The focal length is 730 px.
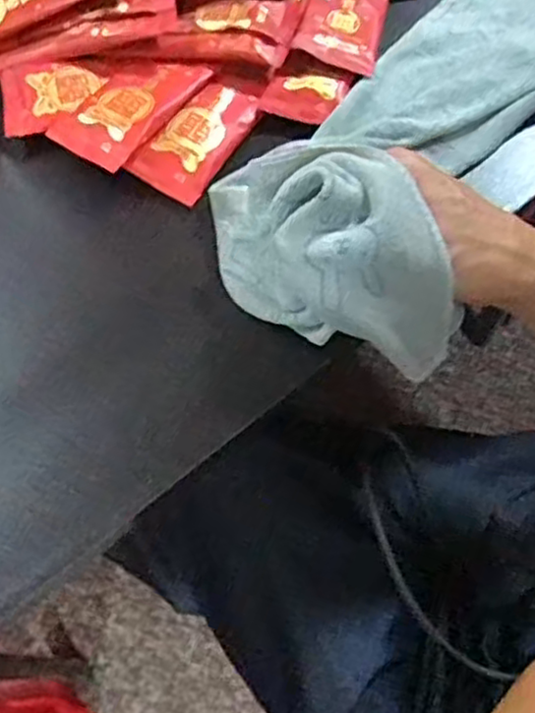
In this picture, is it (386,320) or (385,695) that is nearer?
(386,320)

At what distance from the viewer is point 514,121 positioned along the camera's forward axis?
40.0cm

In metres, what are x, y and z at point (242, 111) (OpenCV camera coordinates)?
(-0.014, -0.138, 0.405)

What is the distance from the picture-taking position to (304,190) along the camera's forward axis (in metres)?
0.314

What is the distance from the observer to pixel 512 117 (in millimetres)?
399

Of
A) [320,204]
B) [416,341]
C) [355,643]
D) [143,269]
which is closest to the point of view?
[320,204]

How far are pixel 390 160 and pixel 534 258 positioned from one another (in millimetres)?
79

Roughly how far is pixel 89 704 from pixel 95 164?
31.69 inches

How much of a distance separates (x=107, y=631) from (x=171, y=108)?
2.601ft

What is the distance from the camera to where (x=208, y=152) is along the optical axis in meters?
0.391

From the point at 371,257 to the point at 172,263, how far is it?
0.117 metres

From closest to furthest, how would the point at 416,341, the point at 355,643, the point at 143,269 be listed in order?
the point at 416,341 → the point at 143,269 → the point at 355,643

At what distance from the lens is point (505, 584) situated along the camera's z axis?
461mm

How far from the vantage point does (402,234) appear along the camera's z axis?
1.014 ft

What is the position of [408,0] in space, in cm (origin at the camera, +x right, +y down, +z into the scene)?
(9.0, -22.6, 44.7)

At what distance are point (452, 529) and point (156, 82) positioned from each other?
330 millimetres

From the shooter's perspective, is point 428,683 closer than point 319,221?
No

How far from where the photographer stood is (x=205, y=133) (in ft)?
1.297

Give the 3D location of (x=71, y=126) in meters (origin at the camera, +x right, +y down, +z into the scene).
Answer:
(-0.106, -0.124, 0.391)

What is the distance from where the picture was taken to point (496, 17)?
433 mm

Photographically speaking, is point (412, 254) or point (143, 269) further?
point (143, 269)

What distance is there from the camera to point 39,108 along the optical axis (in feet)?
1.316

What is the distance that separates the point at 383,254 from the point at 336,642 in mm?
231
